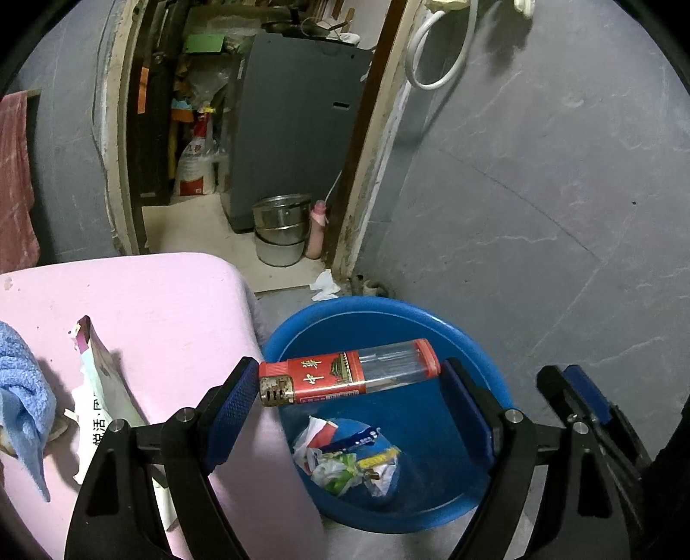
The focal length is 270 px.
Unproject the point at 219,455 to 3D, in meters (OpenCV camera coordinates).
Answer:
(-0.040, 0.052, 0.064)

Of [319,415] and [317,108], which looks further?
[317,108]

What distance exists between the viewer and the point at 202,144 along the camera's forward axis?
1142 mm

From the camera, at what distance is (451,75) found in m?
0.474

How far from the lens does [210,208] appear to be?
3.981 feet

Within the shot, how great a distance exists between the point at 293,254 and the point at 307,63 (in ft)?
2.473

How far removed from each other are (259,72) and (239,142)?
28.1 centimetres

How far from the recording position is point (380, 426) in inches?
16.96

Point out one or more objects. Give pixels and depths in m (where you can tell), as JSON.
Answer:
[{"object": "long lighter", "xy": [349, 376], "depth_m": 0.111}, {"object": "nubbly blue cloth", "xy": [22, 387]}, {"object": "torn paper packet", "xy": [103, 380]}, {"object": "round blue plastic basin", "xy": [420, 430], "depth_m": 0.366}]

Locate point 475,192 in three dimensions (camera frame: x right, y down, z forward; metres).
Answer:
(0.320, -0.244, 0.572)

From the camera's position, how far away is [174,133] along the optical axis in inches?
39.99

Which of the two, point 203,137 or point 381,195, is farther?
point 203,137

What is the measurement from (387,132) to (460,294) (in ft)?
1.645

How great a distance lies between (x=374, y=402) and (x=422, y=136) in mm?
730

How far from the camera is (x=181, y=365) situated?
13.1cm

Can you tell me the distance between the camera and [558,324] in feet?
1.367

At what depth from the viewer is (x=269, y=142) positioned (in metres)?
0.863

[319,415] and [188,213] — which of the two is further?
[188,213]
